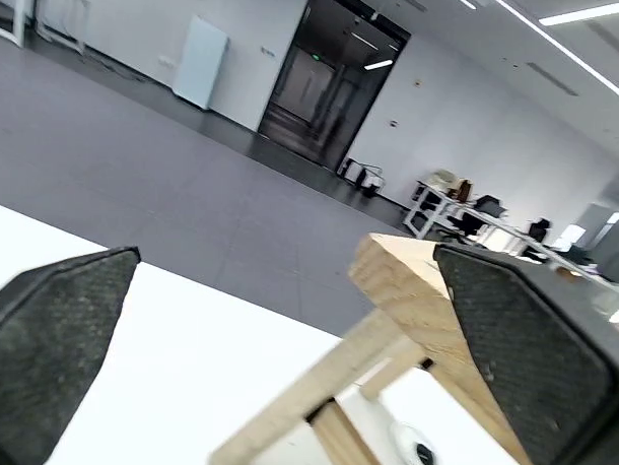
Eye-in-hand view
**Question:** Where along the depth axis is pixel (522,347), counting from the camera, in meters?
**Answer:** 0.060 m

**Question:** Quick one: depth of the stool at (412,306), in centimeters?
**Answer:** 14.3 cm

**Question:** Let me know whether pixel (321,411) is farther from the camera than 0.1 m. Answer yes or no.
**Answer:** yes

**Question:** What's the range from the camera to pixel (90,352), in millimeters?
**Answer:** 73 mm

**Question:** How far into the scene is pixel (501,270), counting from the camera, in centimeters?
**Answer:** 6.7 cm

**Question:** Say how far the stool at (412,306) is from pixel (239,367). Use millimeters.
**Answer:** 245 mm

